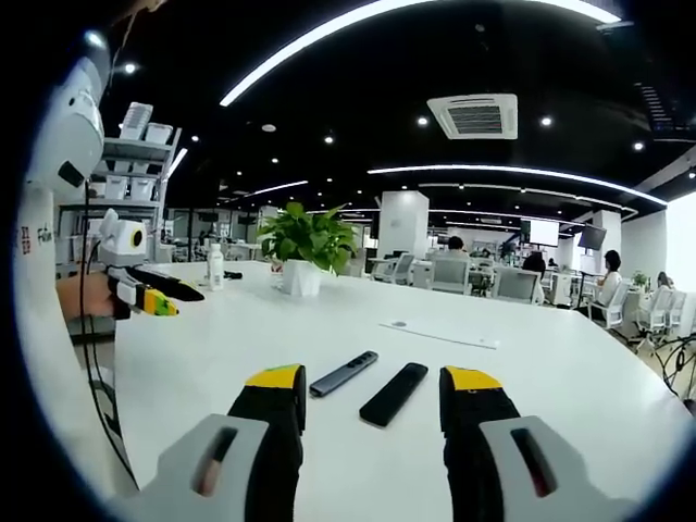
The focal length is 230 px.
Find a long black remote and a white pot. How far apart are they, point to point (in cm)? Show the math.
Long black remote: pixel (385, 405), depth ≈ 23.4 cm
White pot: pixel (300, 274), depth ≈ 76.5 cm
Difference in the image plane ≈ 28.5 cm
Depth difference = 76.5 - 23.4 = 53.1 cm
Total distance = √(difference in the image plane² + depth difference²) = √(28.5² + 53.1²) = 60.3 cm
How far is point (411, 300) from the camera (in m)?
0.85
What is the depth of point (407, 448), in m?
0.17
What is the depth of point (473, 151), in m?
3.19
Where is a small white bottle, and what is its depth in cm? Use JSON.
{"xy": [215, 271], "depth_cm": 67.5}
